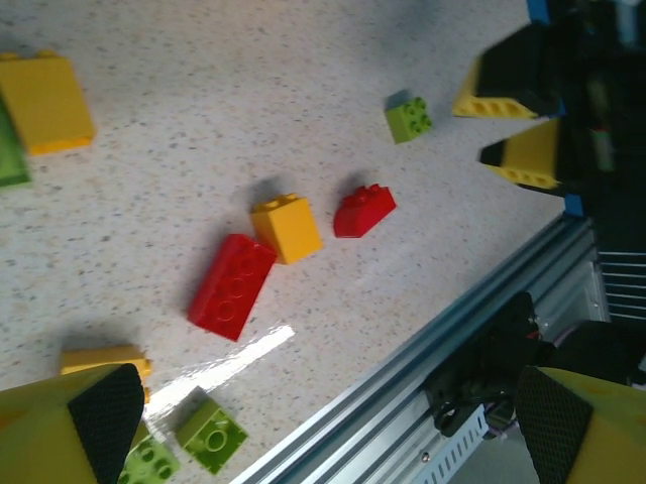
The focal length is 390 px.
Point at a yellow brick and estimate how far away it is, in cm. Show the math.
Position in the image: (284, 222)
Opposite edges: (274, 199), (298, 259)
Span in pixels = √((298 − 274)² + (259 − 199)²) = 65 px
Actual span ≈ 4.3 cm
Distance from the camera = focal length × actual span ÷ span in pixels = 390 × 4.3 ÷ 65 = 25.8 cm
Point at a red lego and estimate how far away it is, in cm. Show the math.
Position in the image: (227, 294)
Opposite edges: (210, 330), (254, 241)
Span in pixels = √((254 − 210)² + (330 − 241)²) = 99 px
Actual span ≈ 6.3 cm
Distance from the camera = focal length × actual span ÷ span in pixels = 390 × 6.3 ÷ 99 = 24.8 cm
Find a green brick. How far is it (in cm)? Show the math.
Position in the image: (409, 121)
Opposite edges: (390, 129), (426, 113)
Span in pixels = √((426 − 390)² + (129 − 113)²) = 39 px
Actual span ≈ 3.7 cm
Distance from the camera = focal length × actual span ÷ span in pixels = 390 × 3.7 ÷ 39 = 37.0 cm
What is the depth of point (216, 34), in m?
0.265
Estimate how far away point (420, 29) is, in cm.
37.8
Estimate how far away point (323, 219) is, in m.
0.317
